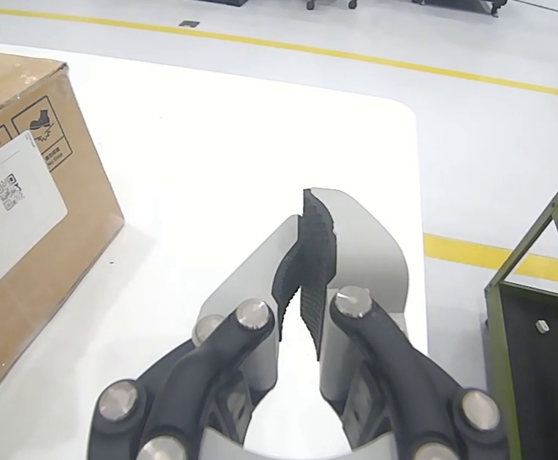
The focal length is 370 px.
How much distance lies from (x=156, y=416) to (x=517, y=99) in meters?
2.353

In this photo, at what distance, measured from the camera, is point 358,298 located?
0.087 meters

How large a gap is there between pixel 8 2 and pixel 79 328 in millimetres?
3326

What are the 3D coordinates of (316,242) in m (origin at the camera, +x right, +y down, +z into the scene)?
(0.011, 0.005, 0.114)

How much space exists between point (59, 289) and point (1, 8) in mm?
3194

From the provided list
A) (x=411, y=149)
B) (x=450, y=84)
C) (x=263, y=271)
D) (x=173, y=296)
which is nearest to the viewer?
(x=263, y=271)

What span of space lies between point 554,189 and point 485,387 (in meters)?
0.977

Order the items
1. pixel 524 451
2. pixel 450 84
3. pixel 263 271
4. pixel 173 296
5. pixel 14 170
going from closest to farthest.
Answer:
pixel 263 271, pixel 14 170, pixel 173 296, pixel 524 451, pixel 450 84

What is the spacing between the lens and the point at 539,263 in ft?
3.657

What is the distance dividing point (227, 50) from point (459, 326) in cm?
191.6

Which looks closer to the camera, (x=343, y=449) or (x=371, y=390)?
(x=371, y=390)

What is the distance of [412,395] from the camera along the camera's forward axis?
0.066 meters

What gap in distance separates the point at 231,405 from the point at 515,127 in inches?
80.34

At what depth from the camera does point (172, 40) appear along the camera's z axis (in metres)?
2.207

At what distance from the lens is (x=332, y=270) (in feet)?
0.341

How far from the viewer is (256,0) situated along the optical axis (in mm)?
2732

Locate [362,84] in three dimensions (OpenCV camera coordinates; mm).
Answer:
(430, -770, 1904)

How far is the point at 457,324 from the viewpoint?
97.3 centimetres

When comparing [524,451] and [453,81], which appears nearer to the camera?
[524,451]

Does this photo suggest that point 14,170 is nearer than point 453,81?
Yes

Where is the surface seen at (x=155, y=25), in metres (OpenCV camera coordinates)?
(-0.802, -1.300, 2.349)

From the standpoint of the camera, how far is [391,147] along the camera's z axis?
47.9cm

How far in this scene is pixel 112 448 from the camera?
65 millimetres
